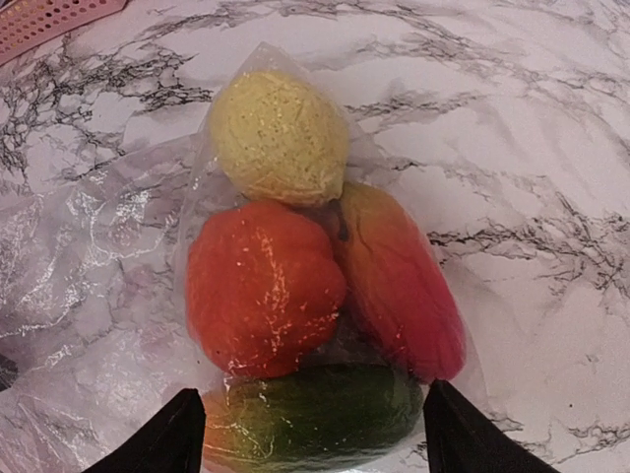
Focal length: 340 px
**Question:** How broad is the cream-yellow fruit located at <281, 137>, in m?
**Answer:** Approximately 0.069 m.

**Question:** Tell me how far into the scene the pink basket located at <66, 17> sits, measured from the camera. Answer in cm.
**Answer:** Its depth is about 26.4 cm.

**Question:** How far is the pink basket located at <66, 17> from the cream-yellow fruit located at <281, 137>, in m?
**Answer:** My estimate is 0.357 m.

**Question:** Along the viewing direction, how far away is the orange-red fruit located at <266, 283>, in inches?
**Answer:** 5.2 in from the camera.

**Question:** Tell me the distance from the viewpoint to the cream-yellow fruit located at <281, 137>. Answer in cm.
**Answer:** Somewhere near 14.4 cm.

